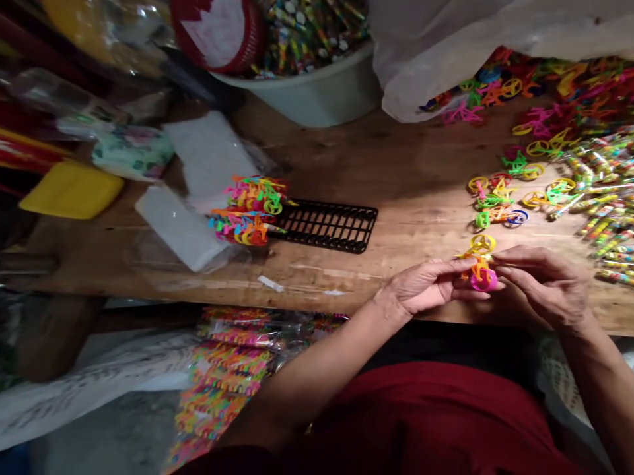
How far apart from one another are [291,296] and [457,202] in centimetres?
34.7

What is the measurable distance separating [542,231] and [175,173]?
736 mm

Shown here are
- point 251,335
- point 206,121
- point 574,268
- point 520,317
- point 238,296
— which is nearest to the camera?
point 574,268

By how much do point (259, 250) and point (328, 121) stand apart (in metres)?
0.35

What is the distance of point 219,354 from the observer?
819 mm

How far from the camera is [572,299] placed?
12.9 centimetres

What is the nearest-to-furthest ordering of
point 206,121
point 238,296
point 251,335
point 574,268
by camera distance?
point 574,268
point 238,296
point 206,121
point 251,335

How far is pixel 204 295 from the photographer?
49.5cm

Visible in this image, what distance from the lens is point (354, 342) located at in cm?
23.6

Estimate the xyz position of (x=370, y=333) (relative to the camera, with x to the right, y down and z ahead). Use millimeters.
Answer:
(58, 145, 235)

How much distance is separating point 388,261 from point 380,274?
31mm

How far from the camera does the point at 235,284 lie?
1.524 ft

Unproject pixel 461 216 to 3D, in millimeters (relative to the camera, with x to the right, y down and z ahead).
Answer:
(219, -46, 282)

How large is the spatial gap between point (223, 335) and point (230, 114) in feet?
2.69

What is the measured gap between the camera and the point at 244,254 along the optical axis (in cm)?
46.5

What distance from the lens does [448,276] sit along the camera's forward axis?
8.92 inches

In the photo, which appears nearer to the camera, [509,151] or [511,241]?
[511,241]

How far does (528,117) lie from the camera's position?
0.25m

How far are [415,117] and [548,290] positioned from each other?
1.310ft

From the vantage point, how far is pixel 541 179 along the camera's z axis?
233mm

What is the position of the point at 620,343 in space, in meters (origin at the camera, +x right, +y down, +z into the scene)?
(0.439, 0.214, 0.181)

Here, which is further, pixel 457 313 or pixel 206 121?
pixel 206 121
